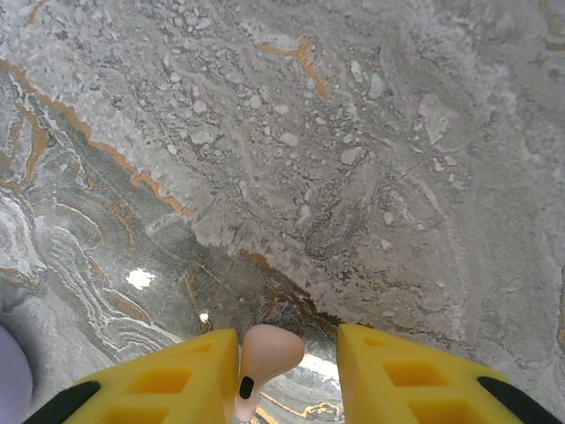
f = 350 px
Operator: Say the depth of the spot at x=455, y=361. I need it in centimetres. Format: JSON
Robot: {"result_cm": 6.9}
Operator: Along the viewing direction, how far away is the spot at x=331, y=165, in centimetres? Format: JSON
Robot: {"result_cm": 8.6}
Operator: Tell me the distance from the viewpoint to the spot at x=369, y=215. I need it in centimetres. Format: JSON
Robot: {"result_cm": 8.7}
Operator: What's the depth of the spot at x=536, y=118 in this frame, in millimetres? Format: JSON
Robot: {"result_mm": 78}
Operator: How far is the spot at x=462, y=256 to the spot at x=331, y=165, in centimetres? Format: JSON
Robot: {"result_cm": 4.0}
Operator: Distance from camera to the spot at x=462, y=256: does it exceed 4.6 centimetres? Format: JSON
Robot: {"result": true}
